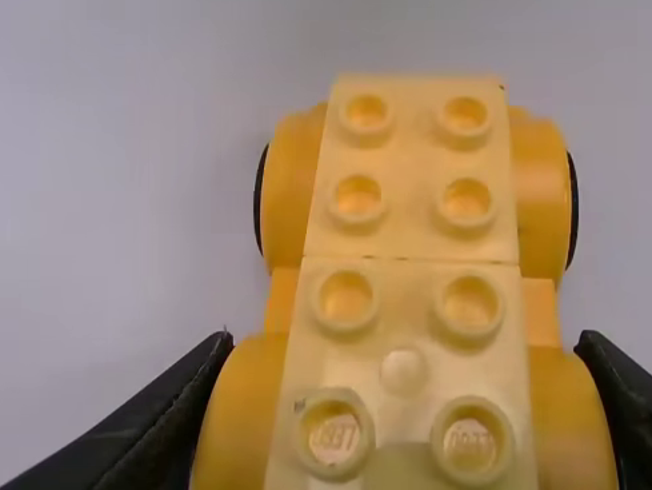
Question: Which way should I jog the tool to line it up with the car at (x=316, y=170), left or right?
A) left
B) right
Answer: A) left

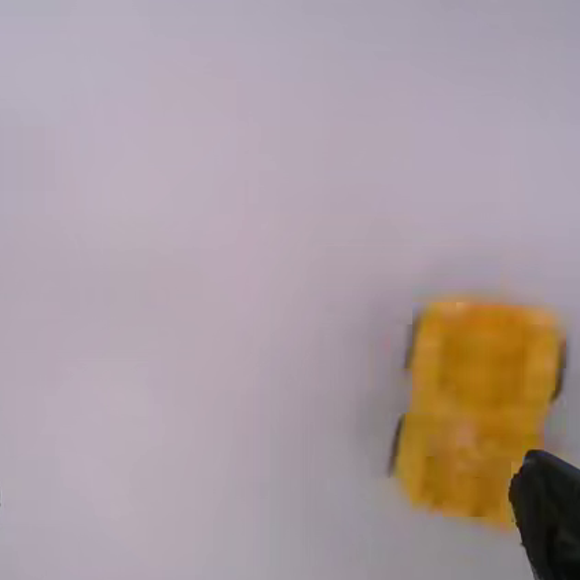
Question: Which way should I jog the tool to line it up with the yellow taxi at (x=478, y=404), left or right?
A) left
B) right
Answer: B) right

